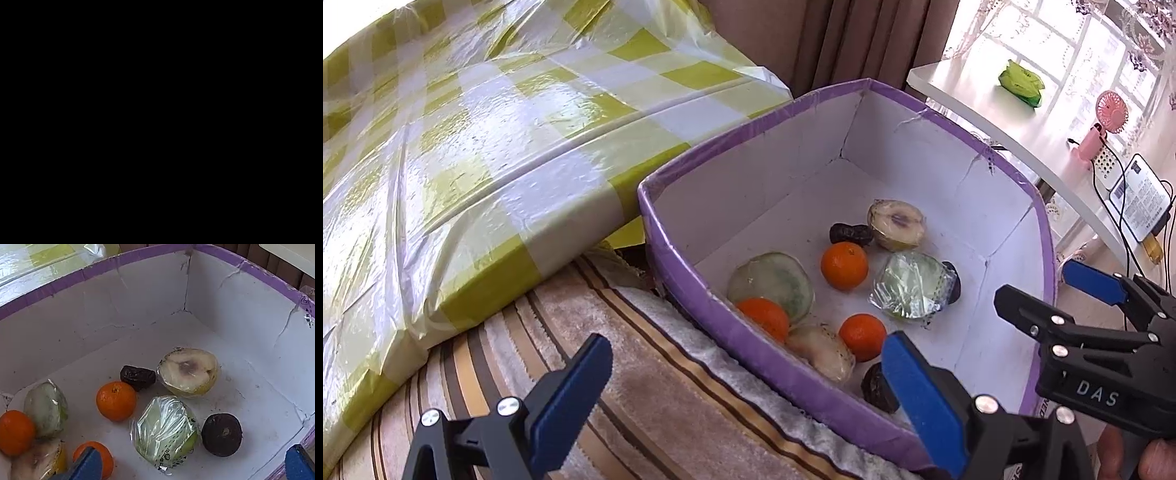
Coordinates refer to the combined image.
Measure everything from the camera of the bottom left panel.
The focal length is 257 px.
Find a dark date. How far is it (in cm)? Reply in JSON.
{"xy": [138, 377], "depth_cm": 26.2}
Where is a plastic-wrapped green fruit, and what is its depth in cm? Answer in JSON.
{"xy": [166, 434], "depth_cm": 21.3}
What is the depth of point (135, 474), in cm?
22.7
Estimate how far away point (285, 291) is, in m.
0.24
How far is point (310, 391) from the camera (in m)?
0.26
